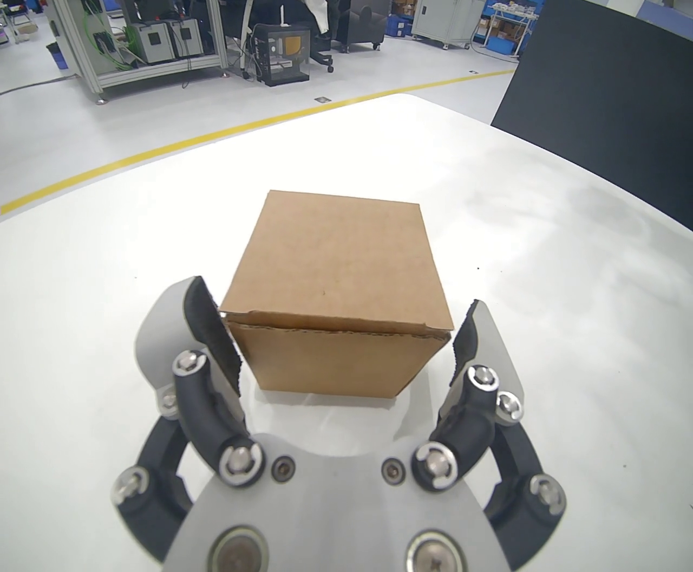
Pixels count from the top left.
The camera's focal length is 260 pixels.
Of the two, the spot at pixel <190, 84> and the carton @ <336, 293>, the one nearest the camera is the carton @ <336, 293>.
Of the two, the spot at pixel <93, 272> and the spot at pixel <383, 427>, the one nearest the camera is the spot at pixel <383, 427>.
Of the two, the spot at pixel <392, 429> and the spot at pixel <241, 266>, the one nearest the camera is the spot at pixel <241, 266>.
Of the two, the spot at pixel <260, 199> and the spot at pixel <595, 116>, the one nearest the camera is the spot at pixel <260, 199>.
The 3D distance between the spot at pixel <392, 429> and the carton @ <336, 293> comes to 10 cm.
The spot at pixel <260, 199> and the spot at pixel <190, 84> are 309 cm apart.
